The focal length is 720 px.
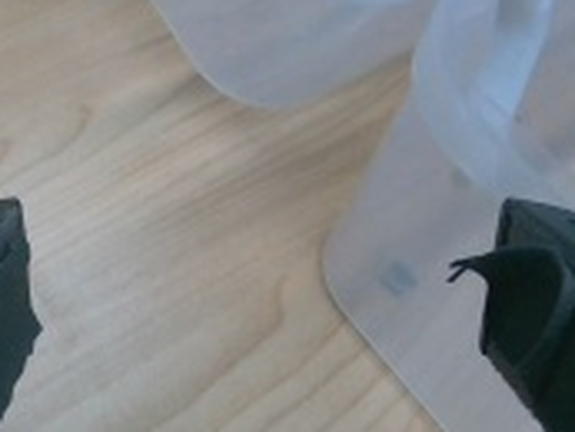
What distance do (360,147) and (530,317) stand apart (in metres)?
0.195

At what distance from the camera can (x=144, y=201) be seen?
24.8cm

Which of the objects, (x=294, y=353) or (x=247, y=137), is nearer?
(x=294, y=353)

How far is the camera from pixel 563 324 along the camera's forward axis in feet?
0.297

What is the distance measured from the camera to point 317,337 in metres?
0.237

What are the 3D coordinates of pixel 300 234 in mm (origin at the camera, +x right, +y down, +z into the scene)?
(4, 7, 258)

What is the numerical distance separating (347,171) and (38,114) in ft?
0.382

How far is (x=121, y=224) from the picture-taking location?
0.788ft

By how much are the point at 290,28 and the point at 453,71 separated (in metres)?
0.155

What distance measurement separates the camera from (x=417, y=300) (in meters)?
0.218

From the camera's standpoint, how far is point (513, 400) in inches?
9.40

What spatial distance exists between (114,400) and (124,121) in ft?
0.350

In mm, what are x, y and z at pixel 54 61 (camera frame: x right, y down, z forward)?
(-89, -59, 272)

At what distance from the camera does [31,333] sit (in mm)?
103

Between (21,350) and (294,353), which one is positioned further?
(294,353)

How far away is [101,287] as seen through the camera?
0.226 metres

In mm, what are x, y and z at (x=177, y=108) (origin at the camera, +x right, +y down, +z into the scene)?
(-42, -41, 274)

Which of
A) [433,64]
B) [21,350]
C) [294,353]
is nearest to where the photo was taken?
[21,350]

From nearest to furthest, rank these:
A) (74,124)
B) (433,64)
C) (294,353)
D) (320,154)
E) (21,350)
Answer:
(21,350)
(433,64)
(294,353)
(74,124)
(320,154)

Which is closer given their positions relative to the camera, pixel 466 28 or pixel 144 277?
pixel 466 28

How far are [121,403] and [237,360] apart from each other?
0.039 metres

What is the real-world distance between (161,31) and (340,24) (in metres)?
0.080

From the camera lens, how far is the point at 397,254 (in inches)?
8.36
